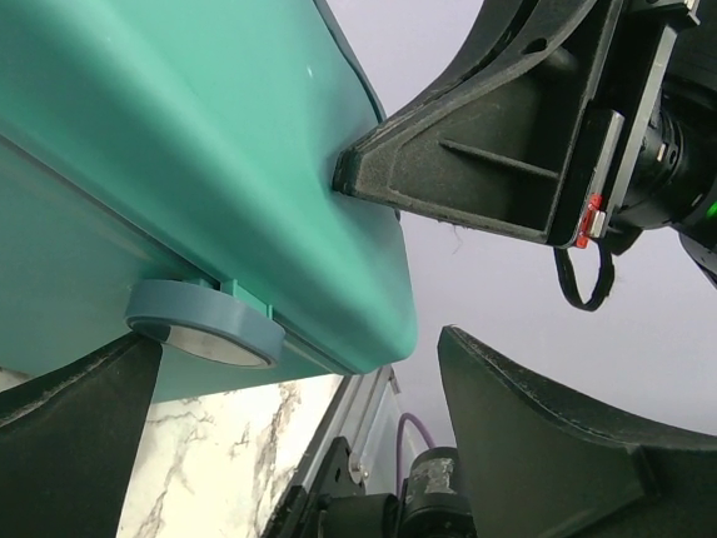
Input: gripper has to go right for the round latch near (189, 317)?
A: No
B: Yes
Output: A
